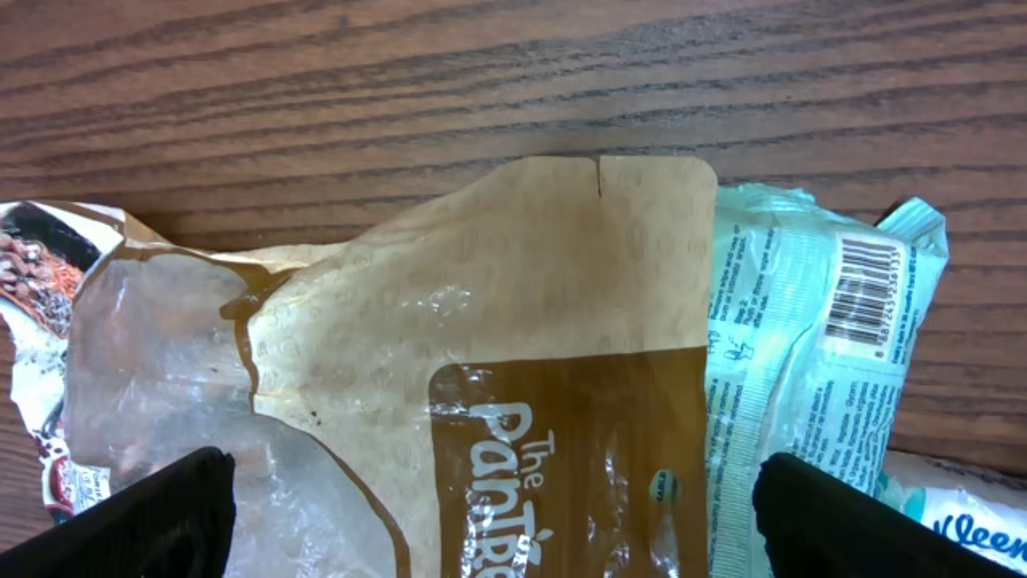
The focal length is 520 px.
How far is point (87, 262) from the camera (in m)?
0.155
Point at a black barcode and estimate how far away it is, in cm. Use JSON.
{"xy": [860, 305], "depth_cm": 12.0}
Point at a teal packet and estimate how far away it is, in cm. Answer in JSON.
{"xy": [825, 280], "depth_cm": 12.1}
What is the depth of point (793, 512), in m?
0.083
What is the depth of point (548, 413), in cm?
11.4
